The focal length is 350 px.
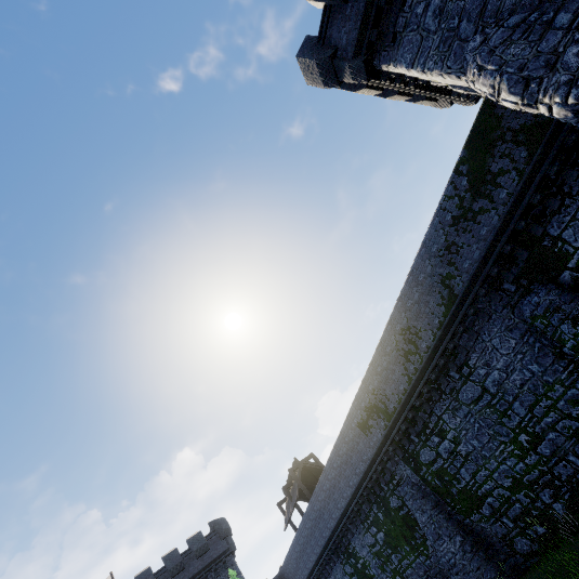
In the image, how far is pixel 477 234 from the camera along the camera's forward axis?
14190 millimetres

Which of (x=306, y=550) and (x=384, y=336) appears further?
(x=306, y=550)

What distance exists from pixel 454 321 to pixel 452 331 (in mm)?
456

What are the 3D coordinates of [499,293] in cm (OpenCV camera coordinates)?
(854, 16, 1459)

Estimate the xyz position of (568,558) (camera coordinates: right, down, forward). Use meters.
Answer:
(9.72, 9.40, 12.76)

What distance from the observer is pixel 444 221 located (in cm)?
1505

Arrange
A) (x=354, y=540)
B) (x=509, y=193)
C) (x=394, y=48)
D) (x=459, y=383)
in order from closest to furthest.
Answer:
(x=394, y=48) → (x=509, y=193) → (x=459, y=383) → (x=354, y=540)

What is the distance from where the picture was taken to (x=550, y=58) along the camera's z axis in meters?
8.88

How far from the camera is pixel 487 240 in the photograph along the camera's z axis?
14.0 meters

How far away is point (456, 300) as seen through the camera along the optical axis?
50.8 feet

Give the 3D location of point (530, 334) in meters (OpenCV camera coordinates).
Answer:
(9.44, 1.76, 14.12)

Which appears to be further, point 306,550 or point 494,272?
point 306,550

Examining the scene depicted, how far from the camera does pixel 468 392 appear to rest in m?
16.6

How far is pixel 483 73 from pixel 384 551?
27.1 meters

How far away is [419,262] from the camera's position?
16318 millimetres

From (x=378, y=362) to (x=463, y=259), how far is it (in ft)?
24.4

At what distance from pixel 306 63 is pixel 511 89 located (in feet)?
25.9

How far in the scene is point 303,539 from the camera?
30.3 metres

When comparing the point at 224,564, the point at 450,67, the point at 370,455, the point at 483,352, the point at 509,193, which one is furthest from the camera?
the point at 224,564

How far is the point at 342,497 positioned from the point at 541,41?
86.3 ft

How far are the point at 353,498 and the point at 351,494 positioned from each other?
387 mm

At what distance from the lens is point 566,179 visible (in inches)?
476
